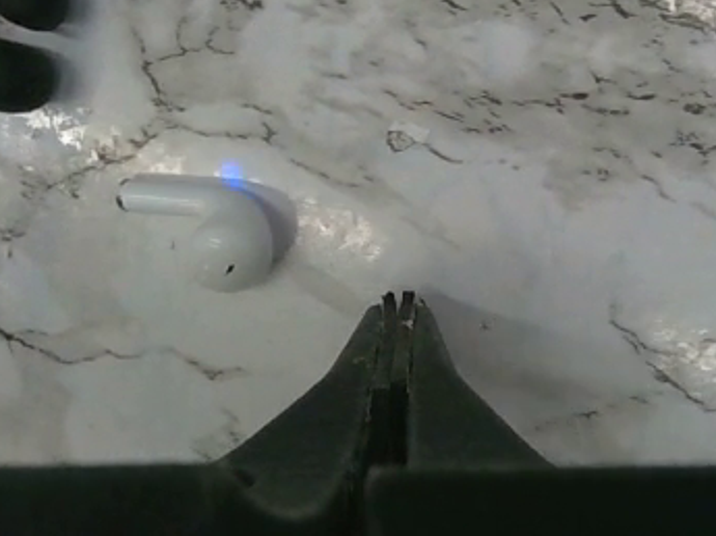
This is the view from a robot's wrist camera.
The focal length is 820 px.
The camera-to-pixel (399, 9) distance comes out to 13.9 centimeters.
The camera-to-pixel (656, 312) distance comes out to 14.4 centimeters.
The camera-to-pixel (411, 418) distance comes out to 9.5 centimeters.
